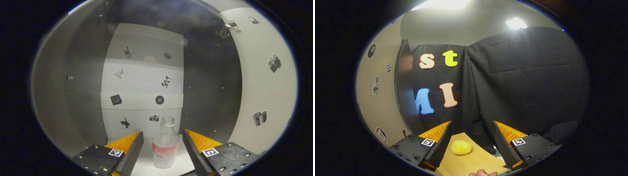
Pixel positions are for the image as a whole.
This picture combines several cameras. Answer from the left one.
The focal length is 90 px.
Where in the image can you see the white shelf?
(146, 171)

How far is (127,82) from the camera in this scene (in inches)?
13.78

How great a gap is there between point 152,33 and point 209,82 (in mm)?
385

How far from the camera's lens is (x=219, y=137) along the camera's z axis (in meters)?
0.202

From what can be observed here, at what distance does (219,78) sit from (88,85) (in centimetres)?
38.9

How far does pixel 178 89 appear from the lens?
43.1 centimetres

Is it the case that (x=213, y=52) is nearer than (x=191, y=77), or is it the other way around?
(x=213, y=52)

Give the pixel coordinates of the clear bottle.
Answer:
(165, 146)

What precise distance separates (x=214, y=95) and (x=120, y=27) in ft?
1.779

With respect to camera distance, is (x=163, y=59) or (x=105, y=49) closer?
(x=105, y=49)

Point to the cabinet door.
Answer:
(264, 82)

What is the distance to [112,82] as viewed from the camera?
328 millimetres

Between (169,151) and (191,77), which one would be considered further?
(191,77)

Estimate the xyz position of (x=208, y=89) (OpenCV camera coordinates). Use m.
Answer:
(0.191, 0.009, 0.286)

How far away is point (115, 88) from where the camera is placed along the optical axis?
332 mm

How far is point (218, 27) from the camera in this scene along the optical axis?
20.0 cm

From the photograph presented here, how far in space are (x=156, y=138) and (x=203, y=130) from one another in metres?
0.229

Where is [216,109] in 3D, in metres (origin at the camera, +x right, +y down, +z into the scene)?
(0.201, 0.083, 0.244)

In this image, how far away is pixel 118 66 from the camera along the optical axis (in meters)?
0.337

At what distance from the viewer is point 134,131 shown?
35.5cm

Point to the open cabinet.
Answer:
[79, 97]
